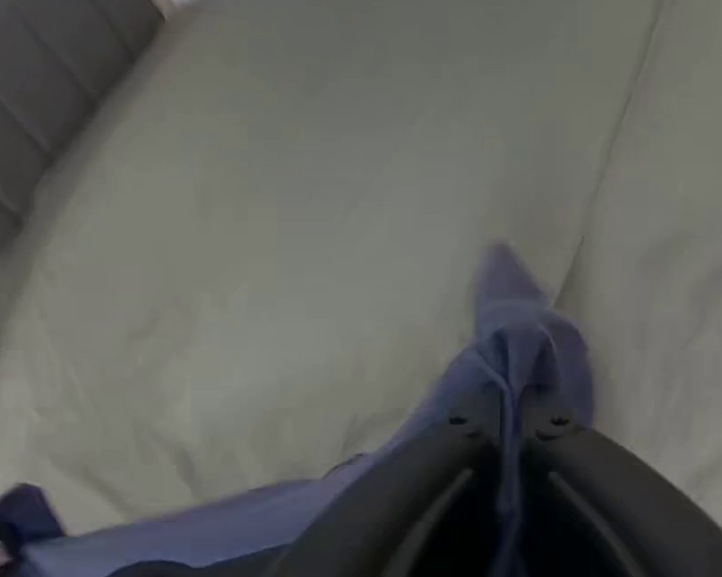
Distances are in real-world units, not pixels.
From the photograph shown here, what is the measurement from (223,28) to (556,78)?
28.15 inches

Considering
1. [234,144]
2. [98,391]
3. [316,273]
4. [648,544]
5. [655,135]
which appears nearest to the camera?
[648,544]

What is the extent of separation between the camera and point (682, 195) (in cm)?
34.4

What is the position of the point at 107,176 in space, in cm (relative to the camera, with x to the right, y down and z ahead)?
(-43.2, -16.0, 79.4)

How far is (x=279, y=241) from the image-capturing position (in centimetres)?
52.4

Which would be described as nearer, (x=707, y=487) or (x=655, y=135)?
(x=707, y=487)

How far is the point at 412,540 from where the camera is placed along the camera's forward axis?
7.2 centimetres

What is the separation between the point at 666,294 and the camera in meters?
0.32

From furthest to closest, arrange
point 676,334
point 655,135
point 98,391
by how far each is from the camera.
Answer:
point 98,391, point 655,135, point 676,334

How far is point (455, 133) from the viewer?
0.48m

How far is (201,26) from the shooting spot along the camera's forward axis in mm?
975

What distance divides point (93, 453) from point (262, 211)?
33.3 centimetres

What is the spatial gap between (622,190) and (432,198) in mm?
172

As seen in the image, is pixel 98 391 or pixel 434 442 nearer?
pixel 434 442

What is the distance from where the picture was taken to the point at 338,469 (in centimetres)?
37.0

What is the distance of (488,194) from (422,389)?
0.585ft

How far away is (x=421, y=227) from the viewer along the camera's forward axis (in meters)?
0.45

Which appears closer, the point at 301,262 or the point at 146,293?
the point at 301,262

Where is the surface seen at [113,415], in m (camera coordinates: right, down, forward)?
(-0.277, 0.146, 0.529)

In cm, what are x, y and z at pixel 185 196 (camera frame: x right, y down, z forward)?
(-23.1, -10.8, 64.4)

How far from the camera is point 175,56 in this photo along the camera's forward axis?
0.94 meters

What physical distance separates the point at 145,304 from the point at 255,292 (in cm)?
16.9

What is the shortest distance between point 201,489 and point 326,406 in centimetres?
14.6
